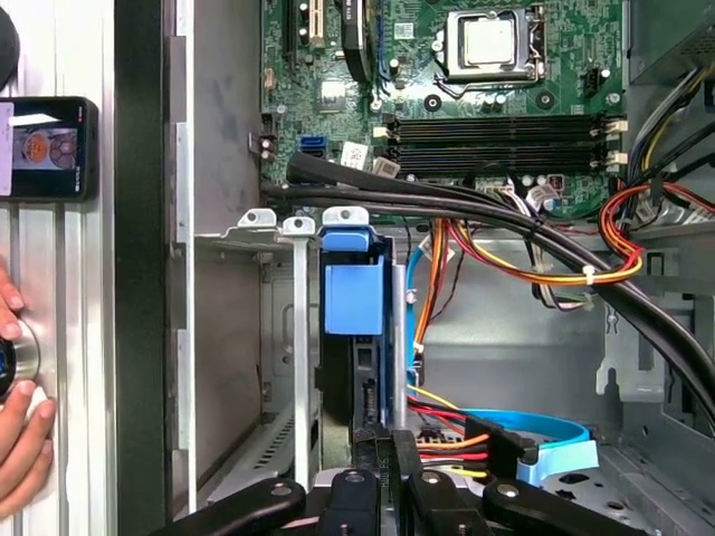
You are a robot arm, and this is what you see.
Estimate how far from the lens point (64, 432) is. It's 35.0 cm away.
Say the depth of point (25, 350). It's about 34.8 cm away.
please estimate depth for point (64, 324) Maybe 35.0 cm.
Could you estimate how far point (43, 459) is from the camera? Its depth is about 34.0 cm.
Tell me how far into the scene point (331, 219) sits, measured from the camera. That's 16.5 cm.
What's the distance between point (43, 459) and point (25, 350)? Roughly 8.7 cm.
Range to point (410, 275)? Somewhere near 25.1 cm.
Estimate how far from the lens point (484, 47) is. About 29.4 cm.
